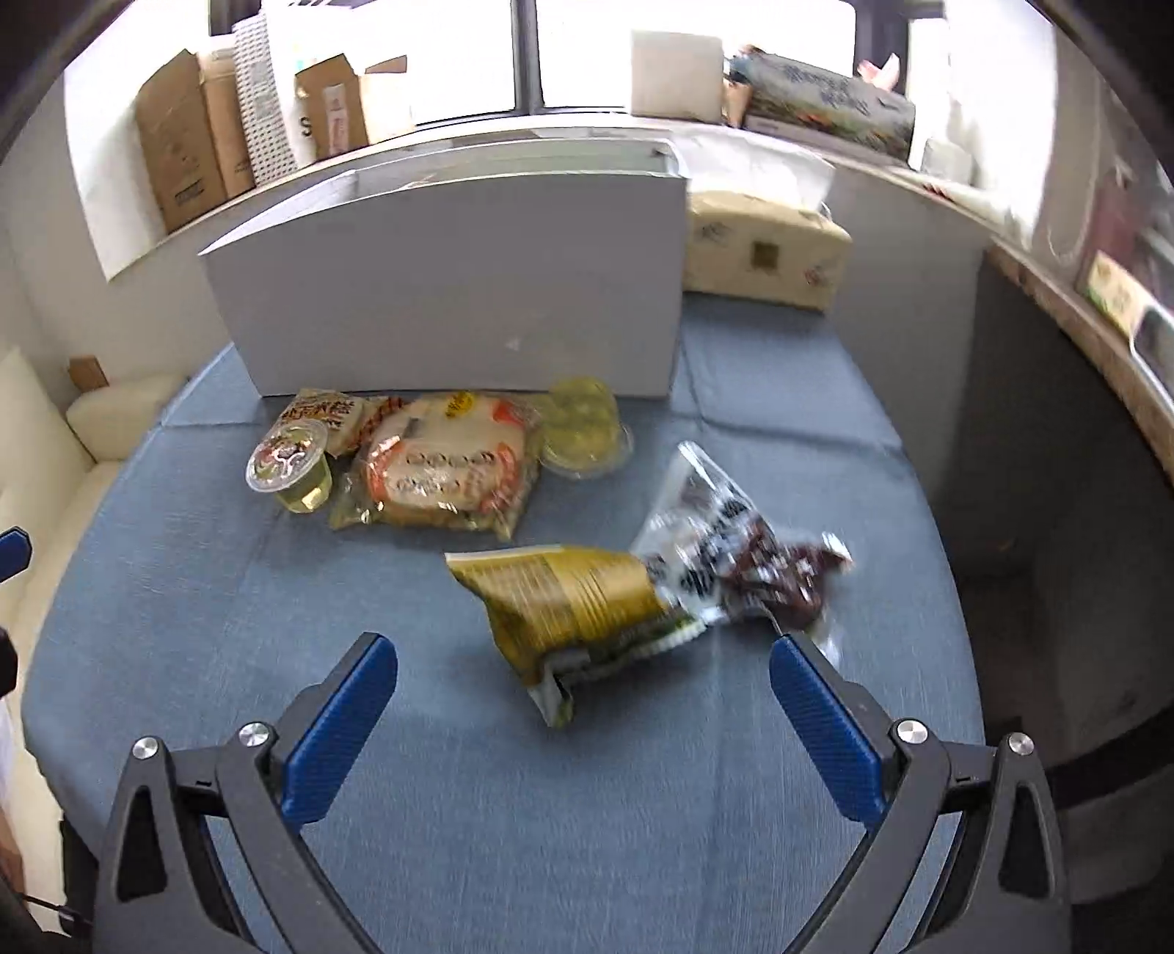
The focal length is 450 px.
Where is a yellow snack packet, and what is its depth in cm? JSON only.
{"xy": [572, 614], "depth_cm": 12.6}
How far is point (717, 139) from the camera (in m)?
0.252
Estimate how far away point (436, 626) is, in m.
0.160
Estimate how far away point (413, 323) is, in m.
0.212
